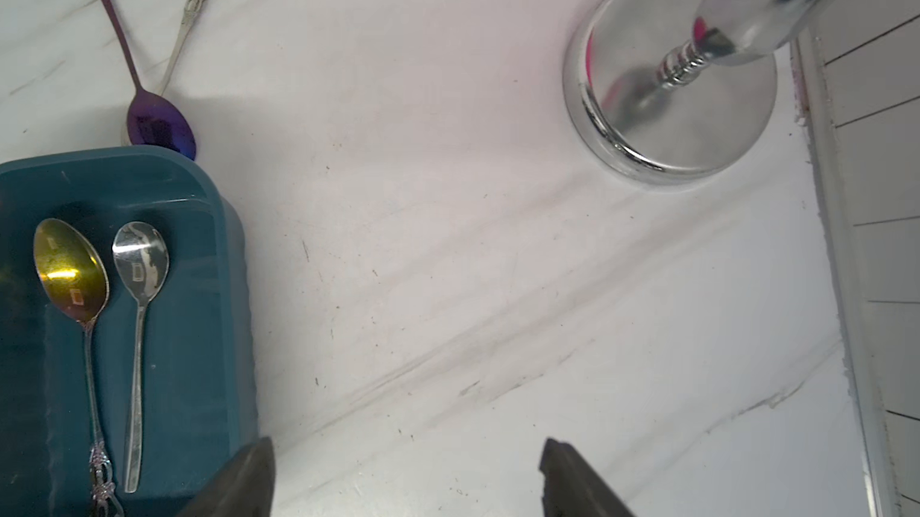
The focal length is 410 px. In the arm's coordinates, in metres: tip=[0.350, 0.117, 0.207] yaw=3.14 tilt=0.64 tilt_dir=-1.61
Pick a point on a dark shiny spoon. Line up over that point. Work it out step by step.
Dark shiny spoon: at (155, 122)
Going straight down, the gripper lands at: (400, 361)
Gap right in the picture ~ -0.175 m
Gap up in the picture ~ 0.154 m
Picture right, in the arm's axes = (cos(yaw), sin(yaw)) = (cos(3.14), sin(3.14)) = (-1.000, 0.002)
Picture up, in the arm's axes = (-sin(yaw), cos(yaw)) = (-0.002, -1.000)
Move = gap right * picture right + gap up * picture up = -0.175 * (-1.000, 0.002) + 0.154 * (-0.002, -1.000) = (0.175, -0.154) m
New position = tip + move = (0.350, 0.117) + (0.175, -0.154) = (0.525, -0.037) m
Length of the move = sqrt(0.175**2 + (-0.154)**2) = 0.233 m
Lined up before the move (within 0.02 m)? 0.233 >= 0.02, so no
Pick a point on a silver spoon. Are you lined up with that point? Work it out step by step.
Silver spoon: at (138, 245)
Going straight down, the gripper lands at: (400, 361)
Gap right in the picture ~ -0.176 m
Gap up in the picture ~ 0.072 m
Picture right, in the arm's axes = (cos(yaw), sin(yaw)) = (cos(3.14), sin(3.14)) = (-1.000, 0.002)
Picture up, in the arm's axes = (-sin(yaw), cos(yaw)) = (-0.002, -1.000)
Move = gap right * picture right + gap up * picture up = -0.176 * (-1.000, 0.002) + 0.072 * (-0.002, -1.000) = (0.176, -0.072) m
New position = tip + move = (0.350, 0.117) + (0.176, -0.072) = (0.526, 0.045) m
Length of the move = sqrt(0.176**2 + (-0.072)**2) = 0.190 m
Lined up (within 0.02 m)? 0.190 >= 0.02, so no
